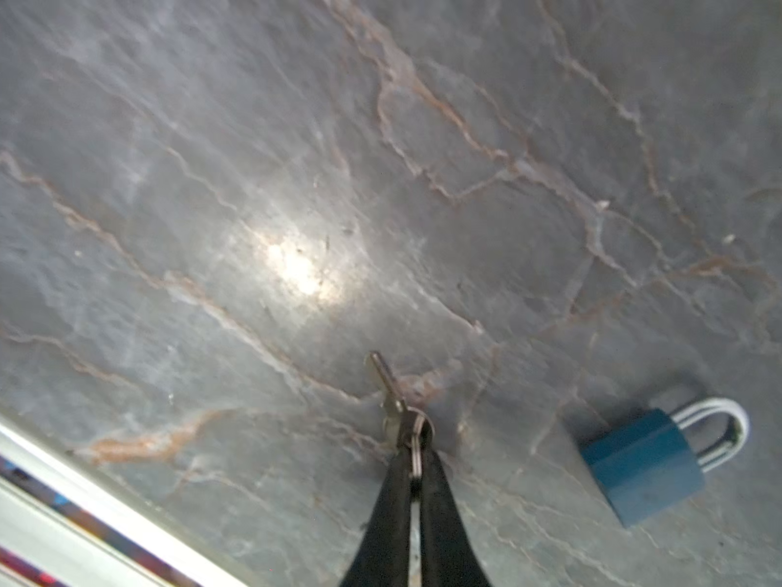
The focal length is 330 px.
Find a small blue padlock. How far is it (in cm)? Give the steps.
Pixel: (648, 469)
Endpoints: (602, 491), (745, 411)
Span in the image = √((745 - 602)² + (491 - 411)²) = 164 px
True span ≈ 4.3 cm
Depth = focal length × true span / span in the image = 330 × 4.3 / 164 = 8.7 cm
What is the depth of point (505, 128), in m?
0.075
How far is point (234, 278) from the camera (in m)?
0.083
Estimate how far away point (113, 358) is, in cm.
8.8
